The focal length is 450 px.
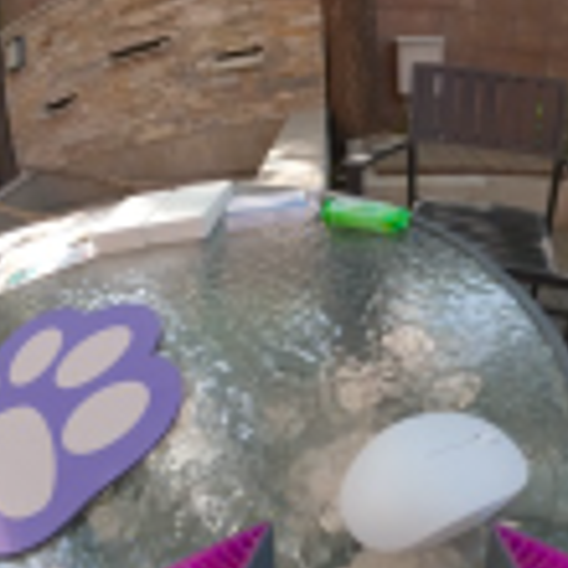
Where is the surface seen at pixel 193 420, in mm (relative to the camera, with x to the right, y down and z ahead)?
(-58, 81, 267)

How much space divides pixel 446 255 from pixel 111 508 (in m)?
0.347

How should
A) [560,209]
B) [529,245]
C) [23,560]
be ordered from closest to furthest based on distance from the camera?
[23,560] < [529,245] < [560,209]

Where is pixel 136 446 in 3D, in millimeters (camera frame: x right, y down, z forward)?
(-93, 93, 252)

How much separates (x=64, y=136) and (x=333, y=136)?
211.9cm

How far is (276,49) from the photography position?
2.786 metres

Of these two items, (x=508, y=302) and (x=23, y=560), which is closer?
(x=23, y=560)

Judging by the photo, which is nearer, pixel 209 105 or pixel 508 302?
pixel 508 302

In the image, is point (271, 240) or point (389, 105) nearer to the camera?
point (271, 240)

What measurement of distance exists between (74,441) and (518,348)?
0.309 meters

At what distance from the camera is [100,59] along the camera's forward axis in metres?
2.843

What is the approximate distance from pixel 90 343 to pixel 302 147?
68.62 inches

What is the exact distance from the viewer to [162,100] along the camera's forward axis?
3.018 metres

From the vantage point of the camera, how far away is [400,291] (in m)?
0.358

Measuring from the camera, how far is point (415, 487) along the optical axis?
167mm

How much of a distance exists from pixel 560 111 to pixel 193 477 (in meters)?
1.351

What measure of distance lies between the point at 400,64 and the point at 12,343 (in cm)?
308.7

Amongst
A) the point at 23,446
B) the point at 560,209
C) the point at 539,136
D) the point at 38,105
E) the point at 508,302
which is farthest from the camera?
the point at 38,105

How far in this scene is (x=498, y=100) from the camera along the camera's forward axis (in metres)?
1.177

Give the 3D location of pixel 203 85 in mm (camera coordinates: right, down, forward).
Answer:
(-618, -1415, 2947)

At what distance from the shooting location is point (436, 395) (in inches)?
10.08

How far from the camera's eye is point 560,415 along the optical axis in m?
0.225

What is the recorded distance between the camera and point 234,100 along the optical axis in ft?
9.820
